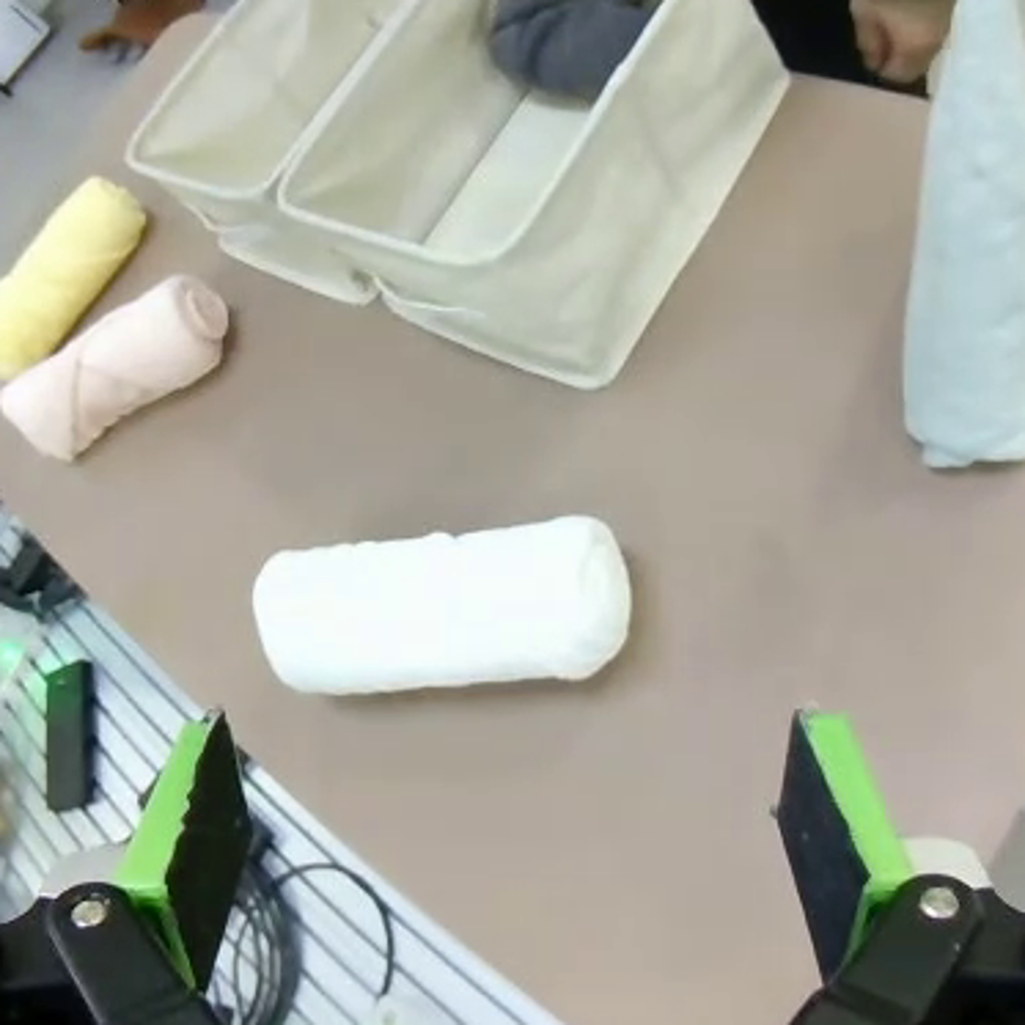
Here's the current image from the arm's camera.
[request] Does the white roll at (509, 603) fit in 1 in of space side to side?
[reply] nope
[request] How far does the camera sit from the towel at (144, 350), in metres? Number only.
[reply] 0.773
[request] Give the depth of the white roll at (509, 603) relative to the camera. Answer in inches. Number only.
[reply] 20.1
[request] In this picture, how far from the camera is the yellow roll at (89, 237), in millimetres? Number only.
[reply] 900
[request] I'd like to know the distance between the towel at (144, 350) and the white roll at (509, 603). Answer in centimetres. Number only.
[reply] 42.8
